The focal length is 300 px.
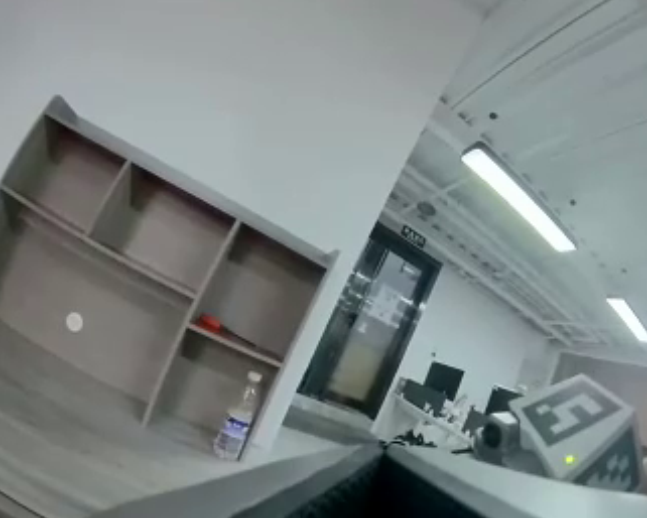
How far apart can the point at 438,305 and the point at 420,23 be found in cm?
347.4

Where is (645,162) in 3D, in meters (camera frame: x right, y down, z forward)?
(1.992, -0.720, 1.279)

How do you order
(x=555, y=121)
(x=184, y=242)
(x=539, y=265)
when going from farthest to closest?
1. (x=539, y=265)
2. (x=555, y=121)
3. (x=184, y=242)

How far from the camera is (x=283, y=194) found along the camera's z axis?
884 mm

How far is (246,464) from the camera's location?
0.651 metres

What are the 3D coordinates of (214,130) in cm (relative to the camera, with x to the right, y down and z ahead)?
(-31.5, -37.0, 85.7)

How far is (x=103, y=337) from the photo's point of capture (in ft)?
2.367

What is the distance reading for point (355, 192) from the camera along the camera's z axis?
3.090 feet

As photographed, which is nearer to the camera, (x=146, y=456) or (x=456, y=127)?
(x=146, y=456)

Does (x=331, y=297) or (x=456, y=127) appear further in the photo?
(x=456, y=127)

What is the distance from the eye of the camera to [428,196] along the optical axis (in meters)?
2.891

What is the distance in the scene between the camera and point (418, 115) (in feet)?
3.390

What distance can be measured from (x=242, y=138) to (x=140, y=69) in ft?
1.337

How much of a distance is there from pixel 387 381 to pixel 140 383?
3455 millimetres

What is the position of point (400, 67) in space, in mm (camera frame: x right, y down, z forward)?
(255, -714, 1026)

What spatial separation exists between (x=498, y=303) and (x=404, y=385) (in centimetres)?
200.6

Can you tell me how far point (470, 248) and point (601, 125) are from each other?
2.385 metres

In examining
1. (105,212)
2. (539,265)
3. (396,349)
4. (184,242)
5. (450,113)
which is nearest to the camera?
(105,212)

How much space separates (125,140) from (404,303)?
3.654 meters

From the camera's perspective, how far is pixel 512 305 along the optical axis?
3.898 metres

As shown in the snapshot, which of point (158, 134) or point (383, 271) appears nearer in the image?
point (158, 134)

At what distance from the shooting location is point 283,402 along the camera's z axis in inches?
32.34

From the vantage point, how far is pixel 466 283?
4.030m
